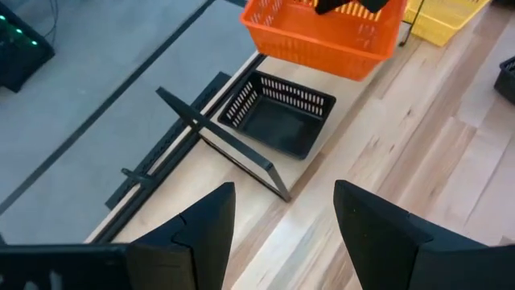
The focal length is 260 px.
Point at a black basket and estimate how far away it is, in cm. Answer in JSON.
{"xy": [278, 111], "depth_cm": 46.9}
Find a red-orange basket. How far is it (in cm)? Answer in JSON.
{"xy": [311, 44], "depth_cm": 27.2}
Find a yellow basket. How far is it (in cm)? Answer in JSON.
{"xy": [446, 14], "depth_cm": 53.1}
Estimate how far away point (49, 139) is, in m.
1.797
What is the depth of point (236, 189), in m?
0.468
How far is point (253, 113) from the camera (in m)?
0.475
